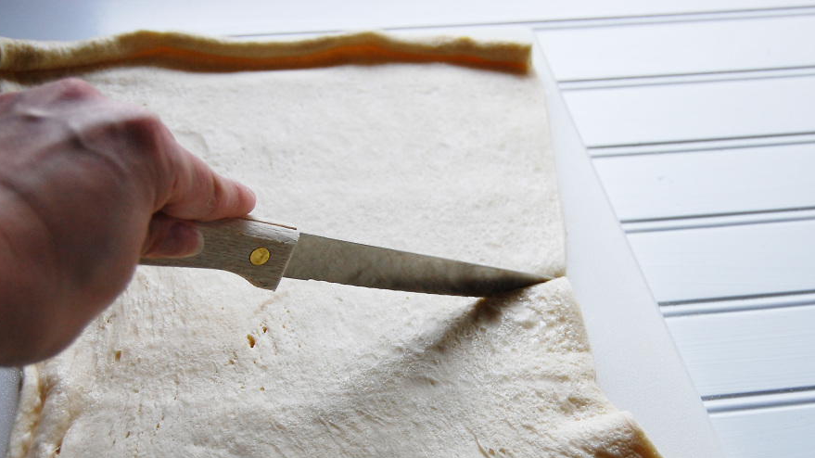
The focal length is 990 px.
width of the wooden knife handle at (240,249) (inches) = 1
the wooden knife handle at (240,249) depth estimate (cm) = 41
